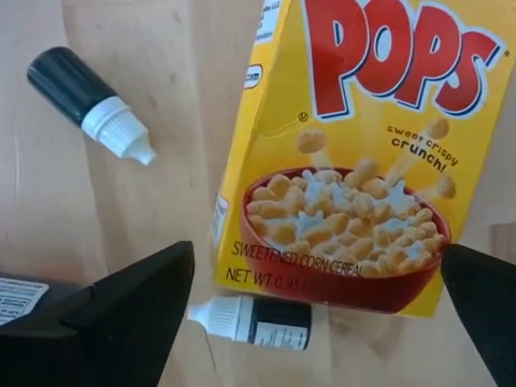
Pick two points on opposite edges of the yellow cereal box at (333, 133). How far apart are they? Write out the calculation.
Actual size: about 7.9 cm
Edge pixels: (238, 112), (482, 168)
Apparent size = sqrt((482 - 238)^2 + (168 - 112)^2) = 250 px
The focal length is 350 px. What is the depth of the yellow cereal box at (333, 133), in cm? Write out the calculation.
Distance from the camera = focal length * actual size / apparent size = 350 * 7.9 / 250 = 11.1 cm
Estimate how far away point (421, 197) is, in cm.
10.9
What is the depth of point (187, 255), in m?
0.102
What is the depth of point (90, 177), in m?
0.137
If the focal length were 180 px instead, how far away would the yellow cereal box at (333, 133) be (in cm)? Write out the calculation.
Distance from the camera = focal length * actual size / apparent size = 180 * 7.9 / 250 = 5.7 cm
